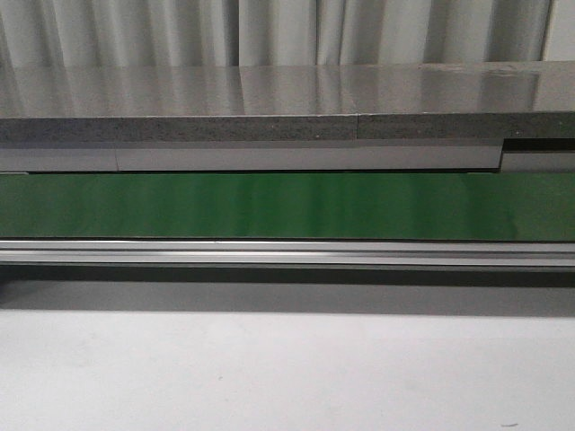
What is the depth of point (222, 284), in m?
0.417
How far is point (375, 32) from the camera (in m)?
1.243
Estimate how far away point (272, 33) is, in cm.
124.3
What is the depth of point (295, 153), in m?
0.688
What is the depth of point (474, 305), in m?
0.380
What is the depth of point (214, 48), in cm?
124.2
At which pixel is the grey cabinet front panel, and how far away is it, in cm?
(511, 155), 67.1 cm
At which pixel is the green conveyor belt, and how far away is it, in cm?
(398, 206), 40.5 cm
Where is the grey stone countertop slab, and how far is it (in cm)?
(535, 100), 120.7 cm
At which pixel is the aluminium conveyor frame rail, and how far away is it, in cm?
(13, 252), 37.6 cm
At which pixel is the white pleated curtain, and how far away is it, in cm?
(35, 34), 127.1 cm
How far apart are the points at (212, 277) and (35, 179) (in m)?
0.234
